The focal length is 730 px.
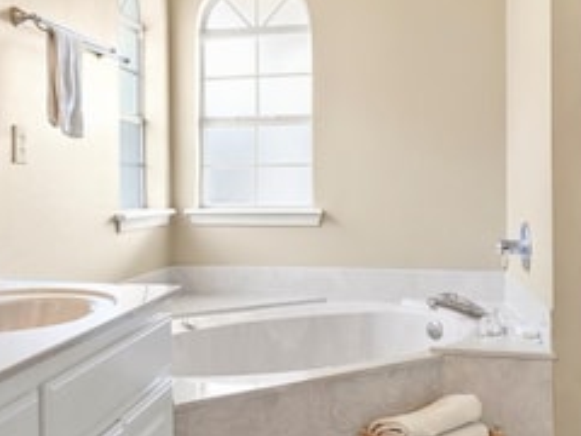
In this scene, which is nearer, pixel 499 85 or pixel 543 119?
pixel 543 119

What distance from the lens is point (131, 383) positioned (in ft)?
4.95

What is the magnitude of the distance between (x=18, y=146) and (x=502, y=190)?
2.19 m

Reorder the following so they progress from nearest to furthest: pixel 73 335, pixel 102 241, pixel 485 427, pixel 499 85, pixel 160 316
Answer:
pixel 73 335, pixel 160 316, pixel 485 427, pixel 102 241, pixel 499 85

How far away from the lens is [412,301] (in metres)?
3.35

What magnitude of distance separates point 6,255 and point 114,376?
910mm

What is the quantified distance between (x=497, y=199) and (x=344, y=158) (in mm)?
714

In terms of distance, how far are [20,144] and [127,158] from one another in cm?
113

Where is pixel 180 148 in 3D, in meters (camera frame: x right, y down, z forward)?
(-0.57, -0.35, 3.64)

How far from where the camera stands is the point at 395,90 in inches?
137

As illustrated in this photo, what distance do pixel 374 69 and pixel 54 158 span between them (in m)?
1.68

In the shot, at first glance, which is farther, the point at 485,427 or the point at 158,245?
the point at 158,245

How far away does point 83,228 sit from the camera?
2.68 m

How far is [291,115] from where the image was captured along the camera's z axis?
12.0 feet

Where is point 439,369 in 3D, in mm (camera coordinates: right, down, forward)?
(473, 490, 2478)

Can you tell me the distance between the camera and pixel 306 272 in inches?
140

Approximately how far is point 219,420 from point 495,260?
1.88 m

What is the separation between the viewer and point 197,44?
3608mm

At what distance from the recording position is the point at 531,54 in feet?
9.14

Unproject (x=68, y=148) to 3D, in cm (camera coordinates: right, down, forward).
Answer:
(-81, -25, 256)

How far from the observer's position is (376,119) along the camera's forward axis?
3.51 meters

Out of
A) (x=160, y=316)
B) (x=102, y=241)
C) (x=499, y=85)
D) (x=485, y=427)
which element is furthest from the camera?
(x=499, y=85)

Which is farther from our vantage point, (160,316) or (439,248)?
(439,248)
